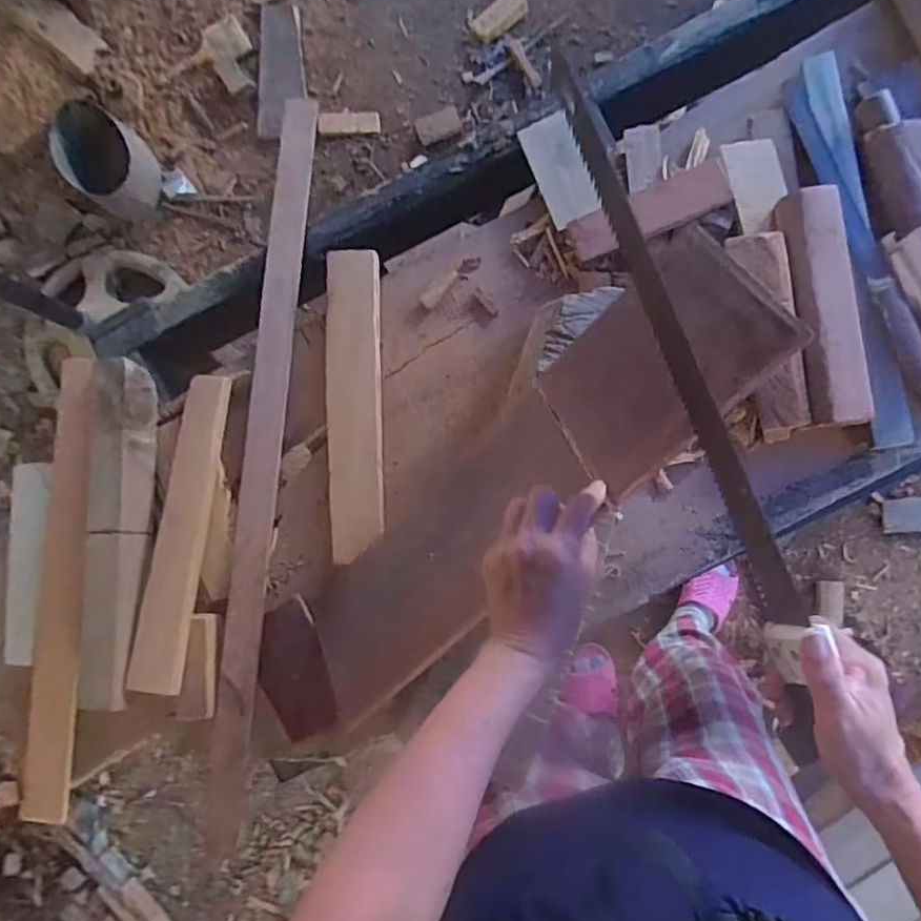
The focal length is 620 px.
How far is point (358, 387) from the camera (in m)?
0.609
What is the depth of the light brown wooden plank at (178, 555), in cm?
61.5
